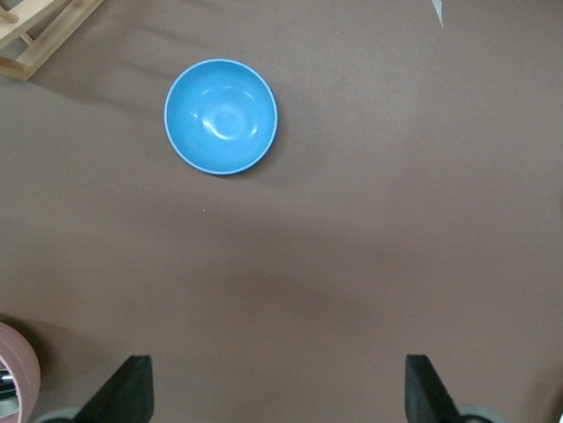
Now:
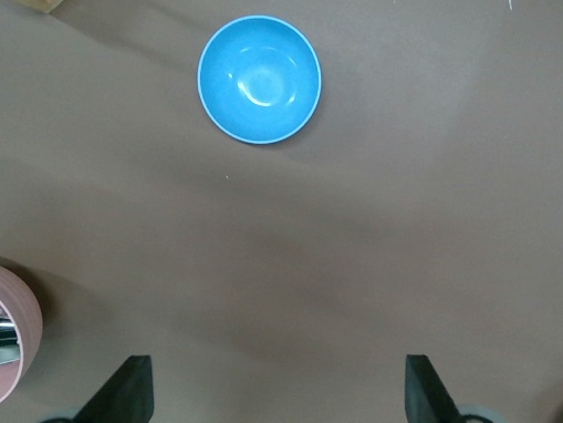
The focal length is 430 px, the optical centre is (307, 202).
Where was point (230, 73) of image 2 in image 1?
[195, 114]
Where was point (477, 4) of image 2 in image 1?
[411, 26]
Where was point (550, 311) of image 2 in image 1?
[528, 302]
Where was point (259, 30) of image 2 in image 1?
[216, 72]
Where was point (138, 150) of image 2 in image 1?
[119, 194]
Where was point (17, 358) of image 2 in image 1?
[16, 410]
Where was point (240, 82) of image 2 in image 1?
[206, 120]
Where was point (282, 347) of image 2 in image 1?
[275, 369]
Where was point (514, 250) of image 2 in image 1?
[484, 247]
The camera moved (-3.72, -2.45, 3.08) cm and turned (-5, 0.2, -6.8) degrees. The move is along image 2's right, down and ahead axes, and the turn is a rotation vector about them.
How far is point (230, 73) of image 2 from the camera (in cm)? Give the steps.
Same point in image 1: (195, 114)
Lens distortion: small
Corrected for the turn = (195, 114) rotated by (5, -0.2, 6.8) degrees = (204, 61)
Disparity in x = 204 - 230 = -26 px
Pixels from centre = 204 - 307 = -103 px
Depth = (focal length * move right - pixels from centre * move ahead) / disparity = (430 * (-3.72) - (-103) * 3.08) / (-26) = (-1599.6 - (-317.24)) / (-26) = -1282.36 / (-26) = 49.3 cm
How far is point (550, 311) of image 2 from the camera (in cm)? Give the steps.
Same point in image 1: (528, 302)
Lens distortion: small
Corrected for the turn = (528, 302) rotated by (5, -0.2, 6.8) degrees = (511, 288)
Disparity in x = 511 - 550 = -39 px
Pixels from centre = 511 - 307 = 204 px
Depth = (focal length * move right - pixels from centre * move ahead) / disparity = (430 * (-3.72) - 204 * 3.08) / (-39) = (-1599.6 - 628.32) / (-39) = -2227.92 / (-39) = 57.1 cm
